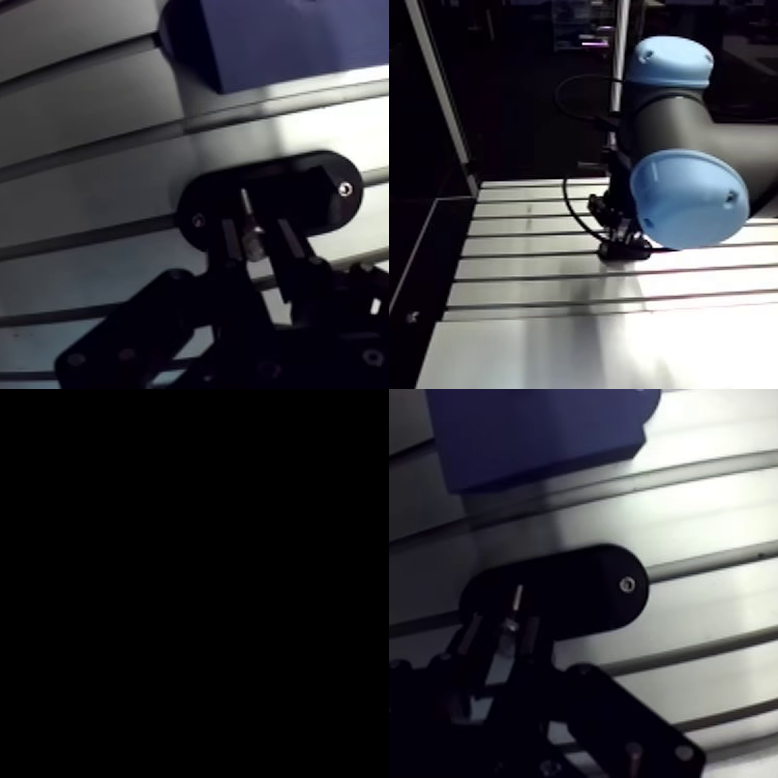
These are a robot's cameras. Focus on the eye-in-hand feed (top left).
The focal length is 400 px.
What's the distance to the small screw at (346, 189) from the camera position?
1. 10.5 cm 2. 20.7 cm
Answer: 2.
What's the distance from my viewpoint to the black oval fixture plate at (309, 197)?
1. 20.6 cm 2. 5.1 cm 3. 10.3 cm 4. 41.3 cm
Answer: 1.
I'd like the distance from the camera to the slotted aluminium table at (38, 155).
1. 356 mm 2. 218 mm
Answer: 2.
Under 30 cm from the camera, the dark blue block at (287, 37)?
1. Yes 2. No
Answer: 1.
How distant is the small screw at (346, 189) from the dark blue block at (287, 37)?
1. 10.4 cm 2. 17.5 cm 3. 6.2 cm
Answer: 1.
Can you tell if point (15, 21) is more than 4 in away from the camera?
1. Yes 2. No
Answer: 1.
